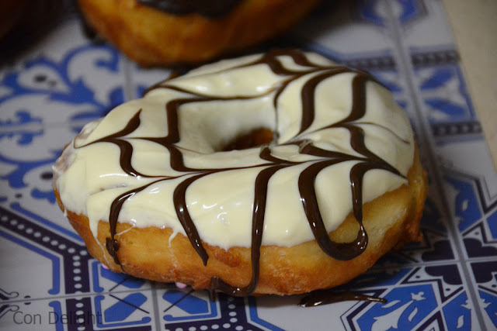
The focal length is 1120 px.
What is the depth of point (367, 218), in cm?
27.5
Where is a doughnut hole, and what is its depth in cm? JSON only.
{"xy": [250, 139], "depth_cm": 30.7}
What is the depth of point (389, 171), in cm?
27.8
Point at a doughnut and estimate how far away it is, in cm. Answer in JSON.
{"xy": [246, 177], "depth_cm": 27.2}
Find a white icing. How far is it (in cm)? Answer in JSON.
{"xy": [216, 131], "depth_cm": 30.2}
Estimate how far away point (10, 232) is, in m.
0.307
